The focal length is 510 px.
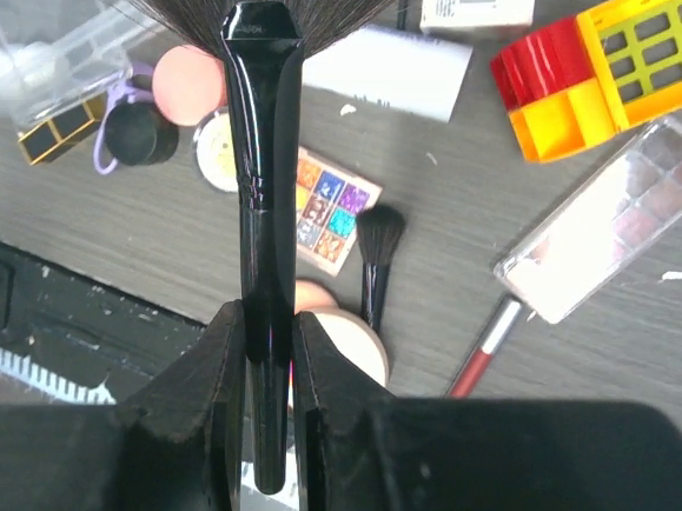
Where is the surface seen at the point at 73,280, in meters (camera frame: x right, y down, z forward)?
(-0.236, 0.022, 0.424)

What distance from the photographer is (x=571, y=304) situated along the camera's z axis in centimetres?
34.3

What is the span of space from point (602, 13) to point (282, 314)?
266 mm

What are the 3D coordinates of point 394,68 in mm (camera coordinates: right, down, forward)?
(29, -107, 297)

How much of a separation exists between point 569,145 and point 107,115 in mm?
298

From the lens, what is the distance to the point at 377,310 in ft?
1.202

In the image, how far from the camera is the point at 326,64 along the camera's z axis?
0.306 m

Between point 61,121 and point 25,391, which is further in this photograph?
point 25,391

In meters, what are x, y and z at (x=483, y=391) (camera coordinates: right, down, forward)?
(0.099, 0.096, 0.372)

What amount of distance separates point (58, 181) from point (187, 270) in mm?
138

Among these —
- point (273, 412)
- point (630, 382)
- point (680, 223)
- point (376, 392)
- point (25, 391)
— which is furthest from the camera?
point (25, 391)

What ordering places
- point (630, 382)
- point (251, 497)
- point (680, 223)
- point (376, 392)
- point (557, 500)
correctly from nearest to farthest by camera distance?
1. point (557, 500)
2. point (376, 392)
3. point (680, 223)
4. point (630, 382)
5. point (251, 497)

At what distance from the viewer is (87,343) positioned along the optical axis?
0.438m

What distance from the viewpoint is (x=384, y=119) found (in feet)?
1.130

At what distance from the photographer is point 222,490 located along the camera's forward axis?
0.070 meters

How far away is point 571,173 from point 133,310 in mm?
344

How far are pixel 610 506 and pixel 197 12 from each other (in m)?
0.116

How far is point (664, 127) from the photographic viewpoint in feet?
1.012

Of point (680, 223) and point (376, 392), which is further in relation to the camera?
point (680, 223)

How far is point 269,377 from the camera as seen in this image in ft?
0.421

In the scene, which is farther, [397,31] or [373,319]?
[373,319]

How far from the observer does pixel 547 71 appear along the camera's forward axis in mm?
266

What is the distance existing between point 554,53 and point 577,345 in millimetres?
191
